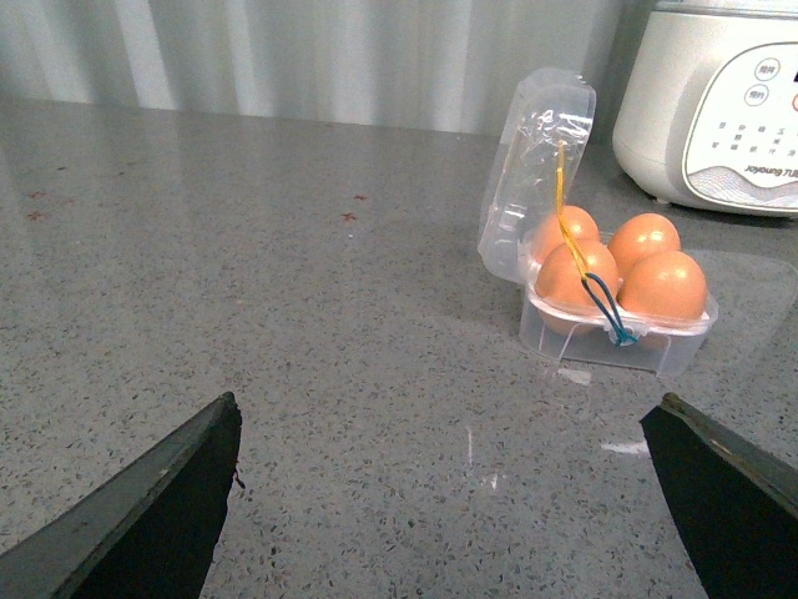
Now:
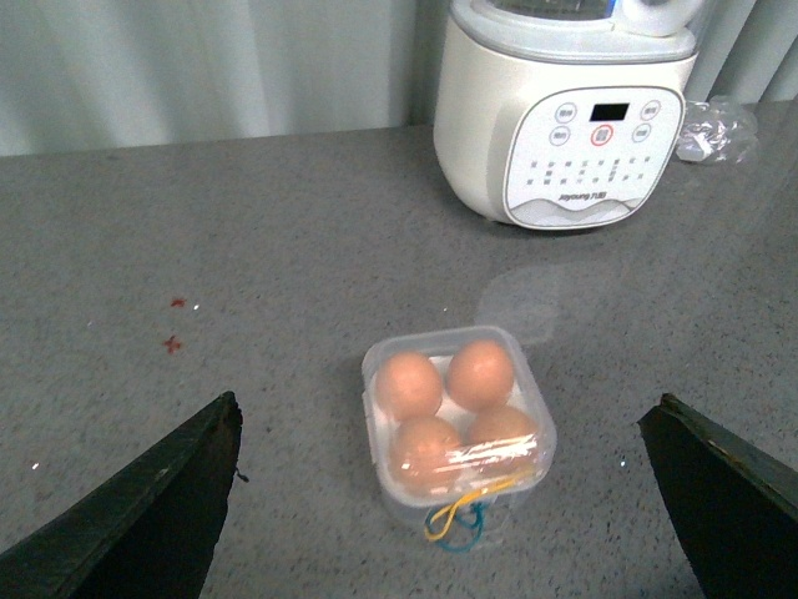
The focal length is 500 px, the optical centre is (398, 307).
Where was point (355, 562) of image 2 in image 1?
[483, 367]
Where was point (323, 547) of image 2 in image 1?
[454, 350]
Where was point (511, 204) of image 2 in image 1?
[690, 168]
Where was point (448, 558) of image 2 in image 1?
[581, 390]
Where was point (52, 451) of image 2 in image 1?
[242, 249]
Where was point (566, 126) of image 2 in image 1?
[765, 85]
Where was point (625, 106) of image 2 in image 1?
out of view
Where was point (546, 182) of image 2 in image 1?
[733, 148]
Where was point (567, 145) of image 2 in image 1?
[764, 107]
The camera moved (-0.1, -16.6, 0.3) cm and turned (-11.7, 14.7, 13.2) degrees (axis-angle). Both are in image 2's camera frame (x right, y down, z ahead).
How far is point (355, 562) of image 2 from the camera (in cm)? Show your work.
In image 1: (483, 367)
Lens distortion: small
Corrected for the turn = (483, 367) rotated by (11.7, -14.7, -13.2) degrees = (354, 259)
Shift in y = 259 - 562 = -303 px
Pixels from centre = 259 - 307 = -48 px
Depth = (focal length · move down - pixels from centre · move ahead) / shift = (500 · (-16.6) - (-48) · 0.3) / (-303) = (-8300 - (-14.4)) / (-303) = -8285.6 / (-303) = 27.3 cm
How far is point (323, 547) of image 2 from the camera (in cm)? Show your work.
In image 1: (454, 350)
Lens distortion: small
Corrected for the turn = (454, 350) rotated by (11.7, -14.7, -13.2) degrees = (322, 249)
Shift in y = 249 - 547 = -298 px
Pixels from centre = 249 - 307 = -58 px
Depth = (focal length · move down - pixels from centre · move ahead) / shift = (500 · (-16.6) - (-58) · 0.3) / (-298) = (-8300 - (-17.4)) / (-298) = -8282.6 / (-298) = 27.8 cm
